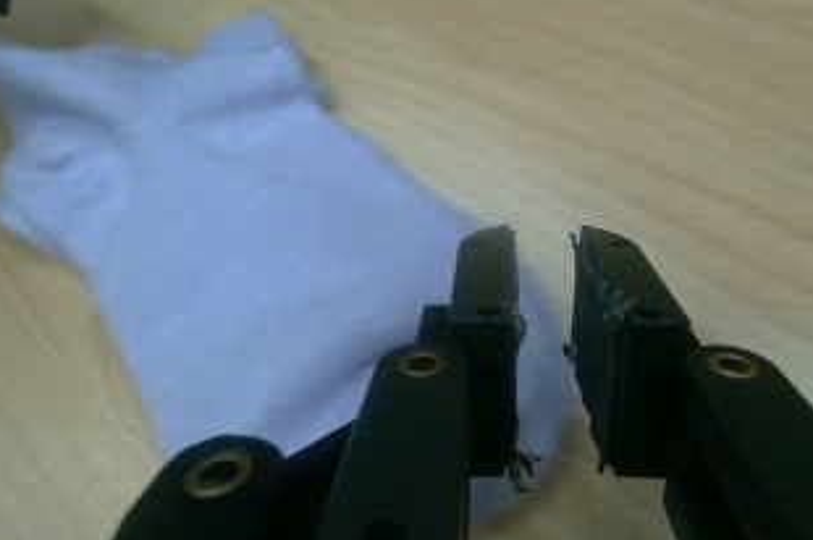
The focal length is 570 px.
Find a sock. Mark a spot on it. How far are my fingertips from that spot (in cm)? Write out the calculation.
Where the fingertips would meet: at (531, 295), depth ≈ 11.2 cm
Sock: at (258, 245), depth ≈ 14.9 cm
Ahead = object depth - fingertip depth = 14.9 - 11.2 = 3.7 cm
Right of the fingertips ≈ -6.8 cm
Down from the fingertips ≈ -1.0 cm
Total distance = √(ahead² + right² + down²) = √(3.7² + (-6.8)² + (-1.0)²) = 7.8 cm
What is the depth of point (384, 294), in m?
0.132
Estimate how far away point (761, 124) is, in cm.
16.7
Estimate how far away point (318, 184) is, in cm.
16.2
